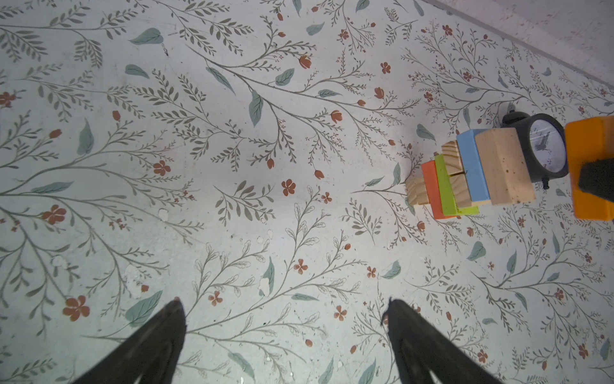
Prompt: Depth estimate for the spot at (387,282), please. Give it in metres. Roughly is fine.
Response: About 0.25 m.

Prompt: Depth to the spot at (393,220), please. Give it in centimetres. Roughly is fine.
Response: About 26 cm.

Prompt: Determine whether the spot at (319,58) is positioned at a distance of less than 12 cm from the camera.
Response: No.

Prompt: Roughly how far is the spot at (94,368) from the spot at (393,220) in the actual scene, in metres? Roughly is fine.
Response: About 0.27 m.

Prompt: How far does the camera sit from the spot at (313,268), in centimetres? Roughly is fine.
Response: About 23 cm.

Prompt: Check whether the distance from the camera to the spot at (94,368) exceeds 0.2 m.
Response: No.

